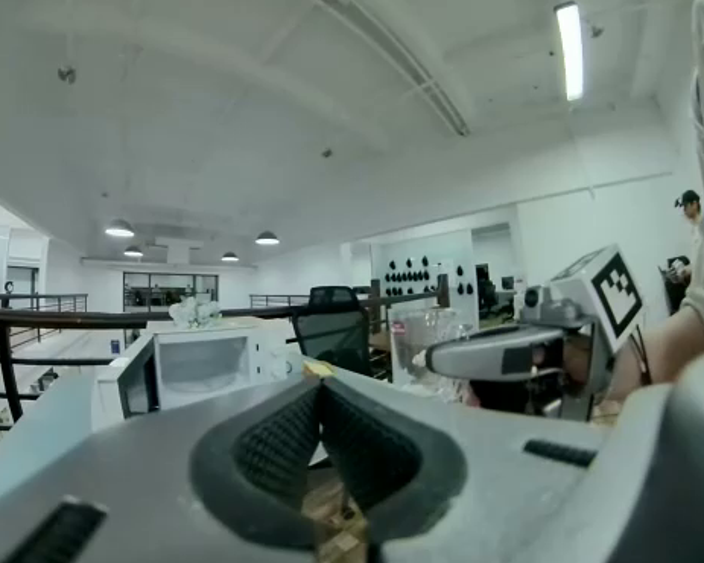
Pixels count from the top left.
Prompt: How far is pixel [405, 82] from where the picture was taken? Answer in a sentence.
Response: Measured from the camera, pixel [405, 82] is 238 centimetres away.

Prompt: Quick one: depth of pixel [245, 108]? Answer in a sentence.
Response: Relative to the camera, pixel [245, 108] sits at a depth of 248 centimetres.

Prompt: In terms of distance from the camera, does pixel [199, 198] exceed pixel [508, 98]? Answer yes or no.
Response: Yes.

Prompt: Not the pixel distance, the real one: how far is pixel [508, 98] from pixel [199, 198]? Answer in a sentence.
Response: Taking depth into account, pixel [508, 98] and pixel [199, 198] are 629 centimetres apart.

